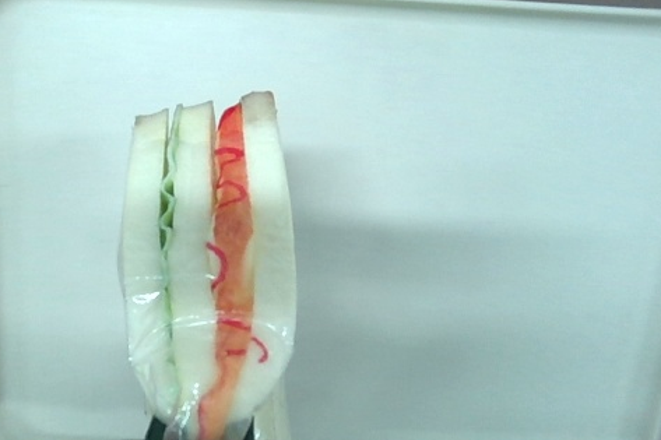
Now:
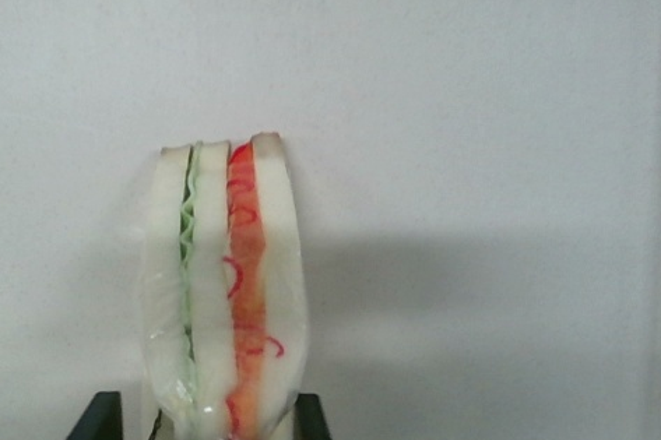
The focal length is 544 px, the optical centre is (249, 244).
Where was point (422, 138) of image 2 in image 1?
[500, 161]
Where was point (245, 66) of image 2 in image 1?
[376, 91]
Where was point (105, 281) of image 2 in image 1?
hidden
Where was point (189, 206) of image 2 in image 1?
moved
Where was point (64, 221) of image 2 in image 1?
hidden
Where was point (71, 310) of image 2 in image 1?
hidden
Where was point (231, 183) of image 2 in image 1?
moved
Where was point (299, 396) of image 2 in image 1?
on the gripper
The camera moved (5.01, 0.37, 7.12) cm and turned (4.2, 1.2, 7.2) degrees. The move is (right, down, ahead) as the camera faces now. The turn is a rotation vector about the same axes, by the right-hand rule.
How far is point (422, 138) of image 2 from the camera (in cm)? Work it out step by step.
Same point in image 1: (500, 161)
Lens distortion: small
Without the rotation = (500, 161) rotated by (-4.2, -1.2, -7.2) degrees = (474, 173)
Parallax in x = 474 - 422 = 52 px
Pixels from centre = 474 - 249 = 225 px
Depth = (focal length * move right - pixels from centre * move ahead) / parallax = (544 * 5.01 - 225 * 7.12) / 52 = (2725.44 - 1602) / 52 = 1123.44 / 52 = 21.6 cm
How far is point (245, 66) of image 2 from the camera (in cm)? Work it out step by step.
Same point in image 1: (376, 91)
Lens distortion: small
Without the rotation = (376, 91) rotated by (-4.2, -1.2, -7.2) degrees = (345, 120)
Parallax in x = 345 - 245 = 100 px
Pixels from centre = 345 - 249 = 96 px
Depth = (focal length * move right - pixels from centre * move ahead) / parallax = (544 * 5.01 - 96 * 7.12) / 100 = (2725.44 - 683.52) / 100 = 2041.92 / 100 = 20.4 cm
